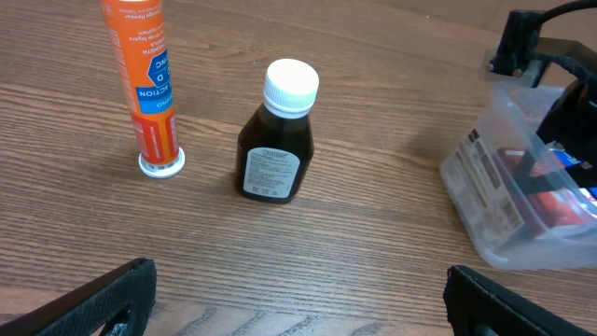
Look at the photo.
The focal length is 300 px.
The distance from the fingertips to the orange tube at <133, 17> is 14 cm.
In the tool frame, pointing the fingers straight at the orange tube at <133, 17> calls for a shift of 8 cm left and 7 cm up.
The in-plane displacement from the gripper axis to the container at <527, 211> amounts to 16 cm right and 5 cm down.
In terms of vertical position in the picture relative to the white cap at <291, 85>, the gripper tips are further down.
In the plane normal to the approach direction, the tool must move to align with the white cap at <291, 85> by 0 cm left and 4 cm up.
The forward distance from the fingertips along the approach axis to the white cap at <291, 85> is 9 cm.
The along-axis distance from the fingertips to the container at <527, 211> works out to 11 cm.
